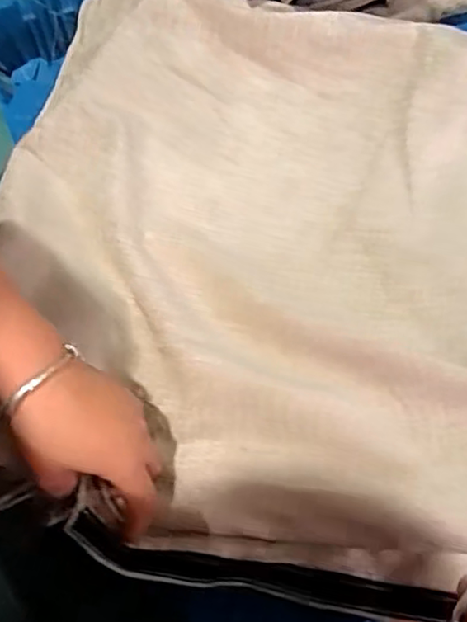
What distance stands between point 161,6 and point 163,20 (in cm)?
2.0

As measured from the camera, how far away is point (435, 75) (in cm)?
64.2

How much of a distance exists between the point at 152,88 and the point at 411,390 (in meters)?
0.44

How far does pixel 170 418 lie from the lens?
47.8cm

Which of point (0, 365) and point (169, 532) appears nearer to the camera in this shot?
point (0, 365)

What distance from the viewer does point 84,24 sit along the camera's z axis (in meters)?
0.74

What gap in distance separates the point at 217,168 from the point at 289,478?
0.33 m

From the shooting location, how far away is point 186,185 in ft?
2.01

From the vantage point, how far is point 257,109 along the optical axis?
0.67 metres

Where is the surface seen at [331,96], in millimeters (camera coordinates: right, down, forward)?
(112, -240, 669)

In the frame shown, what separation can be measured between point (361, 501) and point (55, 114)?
0.47 meters

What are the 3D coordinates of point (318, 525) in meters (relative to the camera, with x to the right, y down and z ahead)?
(0.061, 0.148, 0.423)

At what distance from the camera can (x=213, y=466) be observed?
18.09 inches

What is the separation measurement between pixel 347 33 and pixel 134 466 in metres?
0.53

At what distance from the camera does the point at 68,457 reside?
1.277ft

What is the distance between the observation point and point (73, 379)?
0.40 metres

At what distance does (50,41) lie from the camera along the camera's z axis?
873 mm

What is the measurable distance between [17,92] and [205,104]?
247 mm

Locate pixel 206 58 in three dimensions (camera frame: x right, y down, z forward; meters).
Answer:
(-0.027, -0.290, 0.696)
